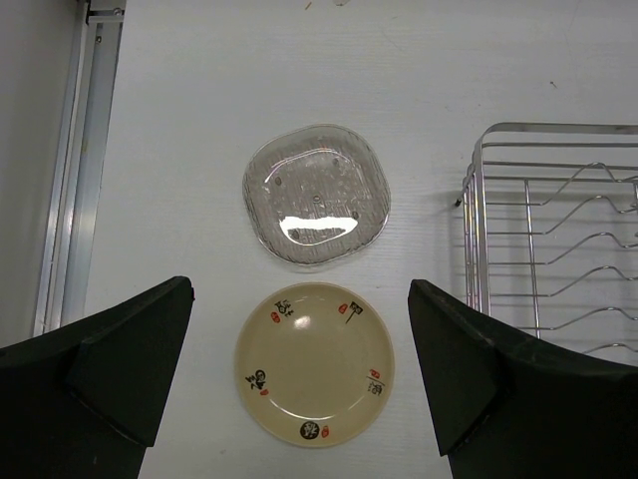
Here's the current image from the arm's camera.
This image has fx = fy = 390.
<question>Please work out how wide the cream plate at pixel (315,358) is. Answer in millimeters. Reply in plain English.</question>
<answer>The real-world width of the cream plate at pixel (315,358) is close to 151 millimeters.</answer>
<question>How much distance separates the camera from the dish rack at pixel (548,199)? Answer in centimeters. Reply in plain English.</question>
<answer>From the lens, the dish rack at pixel (548,199) is about 41.1 centimeters away.</answer>
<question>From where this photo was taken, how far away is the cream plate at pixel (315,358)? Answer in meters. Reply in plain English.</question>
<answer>The cream plate at pixel (315,358) lies at roughly 0.381 meters from the camera.</answer>
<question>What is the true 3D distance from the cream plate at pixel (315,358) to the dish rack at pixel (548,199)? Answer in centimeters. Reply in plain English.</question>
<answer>As the crow flies, the cream plate at pixel (315,358) to the dish rack at pixel (548,199) is 29.6 centimeters.</answer>
